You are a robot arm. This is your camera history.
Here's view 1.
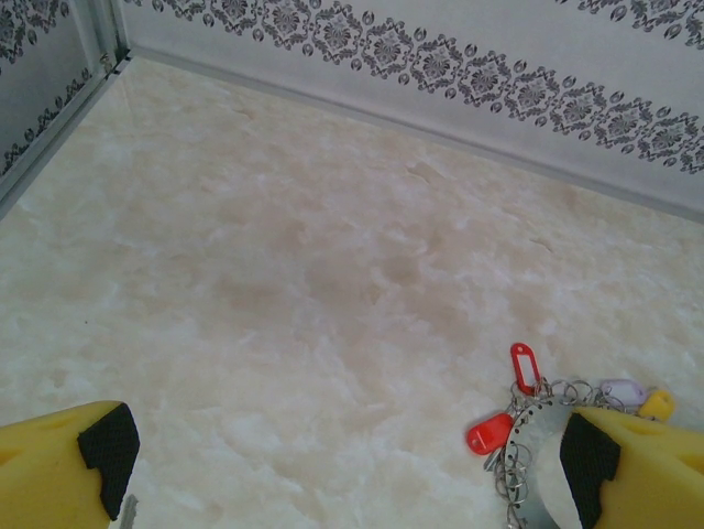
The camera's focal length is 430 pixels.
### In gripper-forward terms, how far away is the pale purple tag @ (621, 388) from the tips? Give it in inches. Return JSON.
{"answer_in": 9.6}

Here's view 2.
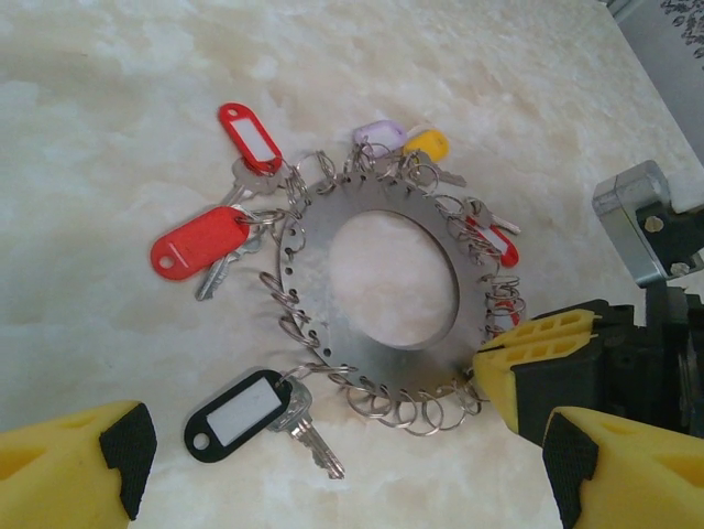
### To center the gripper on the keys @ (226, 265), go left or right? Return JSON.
{"answer": "left"}

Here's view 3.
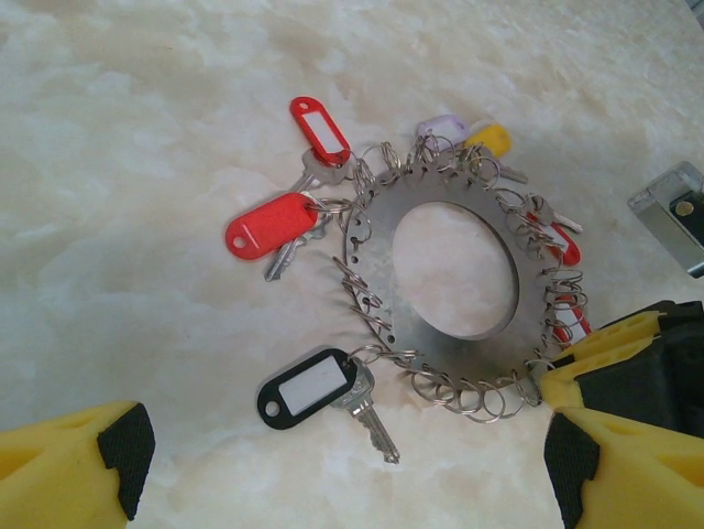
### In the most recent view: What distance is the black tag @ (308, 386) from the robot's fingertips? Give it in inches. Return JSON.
{"answer_in": 4.1}

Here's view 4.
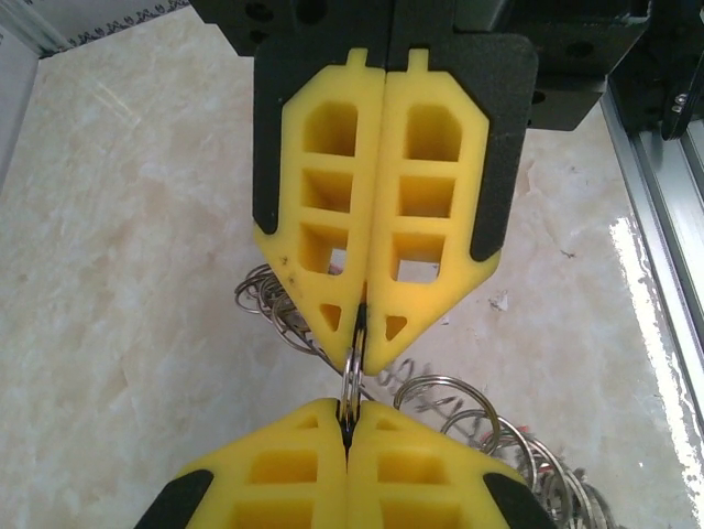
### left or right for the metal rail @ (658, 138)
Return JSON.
{"answer": "right"}

